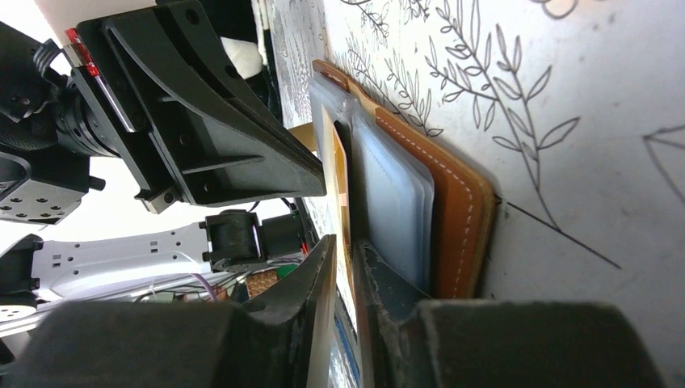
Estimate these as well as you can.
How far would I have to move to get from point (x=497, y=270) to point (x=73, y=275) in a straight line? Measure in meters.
0.503m.
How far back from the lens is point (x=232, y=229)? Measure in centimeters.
49.3cm.
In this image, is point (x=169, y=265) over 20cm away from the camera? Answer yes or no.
Yes.
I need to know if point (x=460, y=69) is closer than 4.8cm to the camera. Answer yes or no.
No.
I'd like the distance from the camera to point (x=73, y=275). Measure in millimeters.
417mm.
